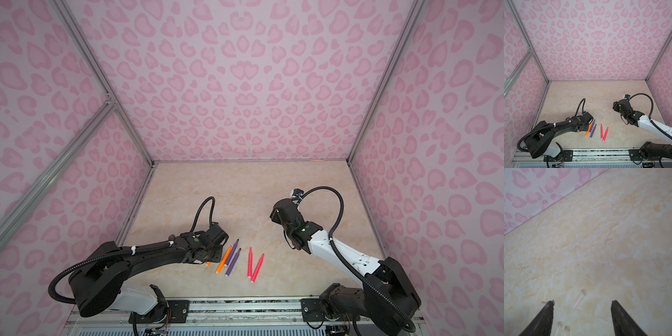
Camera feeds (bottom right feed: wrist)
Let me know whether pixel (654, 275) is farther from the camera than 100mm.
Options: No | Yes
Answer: Yes
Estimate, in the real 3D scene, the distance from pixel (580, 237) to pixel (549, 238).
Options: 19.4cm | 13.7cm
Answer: 13.7cm
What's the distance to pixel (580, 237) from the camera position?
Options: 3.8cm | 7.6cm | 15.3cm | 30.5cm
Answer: 30.5cm
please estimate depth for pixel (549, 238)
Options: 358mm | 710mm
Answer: 358mm
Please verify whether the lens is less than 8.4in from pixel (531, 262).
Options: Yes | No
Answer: No
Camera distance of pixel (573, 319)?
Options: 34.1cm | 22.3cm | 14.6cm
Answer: 22.3cm
